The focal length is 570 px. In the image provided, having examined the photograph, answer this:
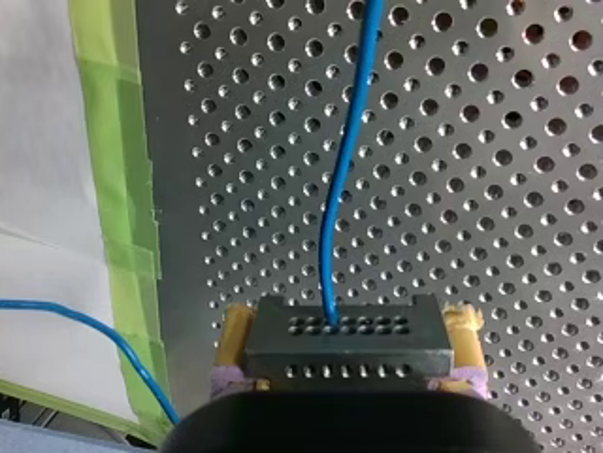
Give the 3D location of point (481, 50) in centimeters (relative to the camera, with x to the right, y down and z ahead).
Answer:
(8.2, -8.0, 25.6)

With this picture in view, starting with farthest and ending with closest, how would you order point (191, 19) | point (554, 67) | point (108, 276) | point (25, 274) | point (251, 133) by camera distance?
point (25, 274) → point (108, 276) → point (251, 133) → point (191, 19) → point (554, 67)

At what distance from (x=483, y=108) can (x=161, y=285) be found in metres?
0.258

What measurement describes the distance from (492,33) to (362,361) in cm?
19.4

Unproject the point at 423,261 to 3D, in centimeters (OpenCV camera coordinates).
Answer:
(7.2, 2.1, 32.9)

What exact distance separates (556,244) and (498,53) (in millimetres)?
107

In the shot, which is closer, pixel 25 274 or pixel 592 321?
pixel 592 321

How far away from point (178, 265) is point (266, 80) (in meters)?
0.157

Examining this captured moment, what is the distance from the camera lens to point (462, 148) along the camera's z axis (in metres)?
0.287

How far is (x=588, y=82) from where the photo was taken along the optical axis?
0.248 m

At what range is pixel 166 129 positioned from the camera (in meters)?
0.339

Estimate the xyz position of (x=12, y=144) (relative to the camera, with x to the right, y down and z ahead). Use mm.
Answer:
(-190, -54, 394)

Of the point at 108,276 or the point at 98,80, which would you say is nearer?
the point at 98,80

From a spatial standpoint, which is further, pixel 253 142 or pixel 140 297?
pixel 140 297

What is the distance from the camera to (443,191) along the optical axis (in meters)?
0.300

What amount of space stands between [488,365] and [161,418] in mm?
303

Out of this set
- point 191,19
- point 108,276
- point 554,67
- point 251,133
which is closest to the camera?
point 554,67

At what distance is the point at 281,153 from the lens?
324 mm

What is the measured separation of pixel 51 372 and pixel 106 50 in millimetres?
333

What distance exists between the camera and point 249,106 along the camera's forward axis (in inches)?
12.28

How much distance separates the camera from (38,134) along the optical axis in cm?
37.9

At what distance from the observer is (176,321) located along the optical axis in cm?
43.2

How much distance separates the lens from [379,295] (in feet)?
1.163
